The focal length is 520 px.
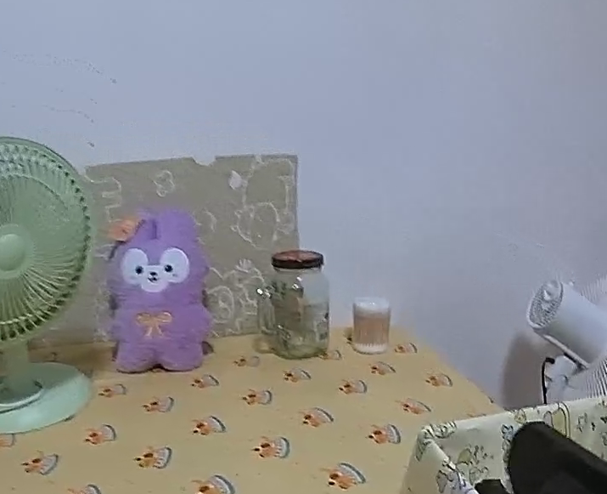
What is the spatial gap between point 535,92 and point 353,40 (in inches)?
14.70

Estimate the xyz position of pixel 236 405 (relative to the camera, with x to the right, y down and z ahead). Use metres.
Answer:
(-0.075, 0.180, 0.574)

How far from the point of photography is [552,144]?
0.938 meters

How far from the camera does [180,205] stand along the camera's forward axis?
2.500 ft

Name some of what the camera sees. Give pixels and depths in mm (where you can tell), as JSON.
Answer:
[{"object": "purple plush toy", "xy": [155, 292], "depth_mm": 666}, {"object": "cotton swab tub", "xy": [372, 325], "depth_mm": 742}, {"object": "glass jar", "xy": [295, 303]}]

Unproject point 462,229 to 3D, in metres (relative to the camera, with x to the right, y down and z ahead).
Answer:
(0.281, -0.039, 0.904)

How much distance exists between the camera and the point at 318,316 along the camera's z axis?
2.377 feet

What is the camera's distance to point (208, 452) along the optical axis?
1.556 feet

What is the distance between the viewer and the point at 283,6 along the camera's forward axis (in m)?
0.760

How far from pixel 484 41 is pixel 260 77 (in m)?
0.421

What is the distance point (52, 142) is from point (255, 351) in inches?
16.96

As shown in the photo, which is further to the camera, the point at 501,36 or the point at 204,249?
the point at 501,36

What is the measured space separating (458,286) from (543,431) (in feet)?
2.786

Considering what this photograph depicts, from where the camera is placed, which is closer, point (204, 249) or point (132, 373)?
point (132, 373)

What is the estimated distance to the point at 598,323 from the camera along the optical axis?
798 mm

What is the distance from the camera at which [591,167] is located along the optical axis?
974mm

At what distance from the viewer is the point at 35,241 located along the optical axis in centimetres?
46.7

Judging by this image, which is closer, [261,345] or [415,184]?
[261,345]
